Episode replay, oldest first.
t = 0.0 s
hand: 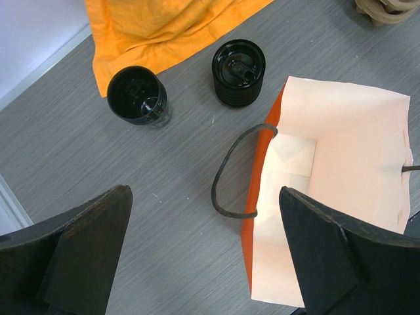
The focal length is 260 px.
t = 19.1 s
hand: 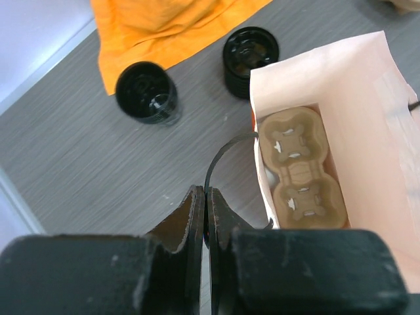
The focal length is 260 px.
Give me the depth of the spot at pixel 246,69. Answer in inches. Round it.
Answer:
Roughly 16in
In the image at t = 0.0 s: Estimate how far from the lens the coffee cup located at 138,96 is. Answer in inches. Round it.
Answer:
Roughly 19in
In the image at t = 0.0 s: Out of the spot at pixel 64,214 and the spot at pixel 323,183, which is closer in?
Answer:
The spot at pixel 64,214
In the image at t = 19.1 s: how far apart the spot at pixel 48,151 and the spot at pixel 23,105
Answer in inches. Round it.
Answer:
Roughly 5in
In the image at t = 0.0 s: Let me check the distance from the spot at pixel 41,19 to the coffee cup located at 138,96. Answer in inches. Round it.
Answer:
Roughly 10in
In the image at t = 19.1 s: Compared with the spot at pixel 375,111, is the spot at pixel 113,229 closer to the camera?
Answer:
No
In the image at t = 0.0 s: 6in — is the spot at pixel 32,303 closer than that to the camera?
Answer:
Yes
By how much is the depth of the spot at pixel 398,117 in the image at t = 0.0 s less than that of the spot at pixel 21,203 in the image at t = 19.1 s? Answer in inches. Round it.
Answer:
12in
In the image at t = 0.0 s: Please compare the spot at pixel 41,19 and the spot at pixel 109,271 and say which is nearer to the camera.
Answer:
The spot at pixel 109,271
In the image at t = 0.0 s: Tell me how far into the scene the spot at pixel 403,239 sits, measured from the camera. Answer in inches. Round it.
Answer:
Roughly 3in
